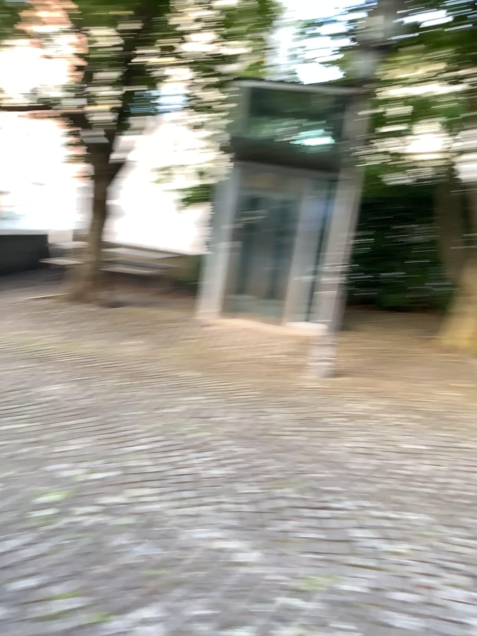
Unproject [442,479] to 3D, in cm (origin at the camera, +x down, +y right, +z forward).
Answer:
(95, 115, 297)

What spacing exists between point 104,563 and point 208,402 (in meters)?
2.17

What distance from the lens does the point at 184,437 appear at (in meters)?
3.33

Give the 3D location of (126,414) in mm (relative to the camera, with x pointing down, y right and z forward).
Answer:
(726, -774, 3678)

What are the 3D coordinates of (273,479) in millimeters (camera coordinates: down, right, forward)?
(897, 190, 2803)

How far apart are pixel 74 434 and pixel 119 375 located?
1.43 meters

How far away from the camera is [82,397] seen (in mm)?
3979

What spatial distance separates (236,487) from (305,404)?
5.38 feet

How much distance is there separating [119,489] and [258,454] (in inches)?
35.5

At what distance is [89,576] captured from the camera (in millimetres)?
1903

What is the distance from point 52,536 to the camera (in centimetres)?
213

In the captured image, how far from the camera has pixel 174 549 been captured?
6.91 ft

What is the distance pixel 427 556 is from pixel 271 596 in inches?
28.6

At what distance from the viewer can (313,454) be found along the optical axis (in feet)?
10.5

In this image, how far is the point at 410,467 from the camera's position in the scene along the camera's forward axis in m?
3.12

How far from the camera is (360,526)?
2381 millimetres

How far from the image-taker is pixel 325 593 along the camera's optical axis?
1.91 m
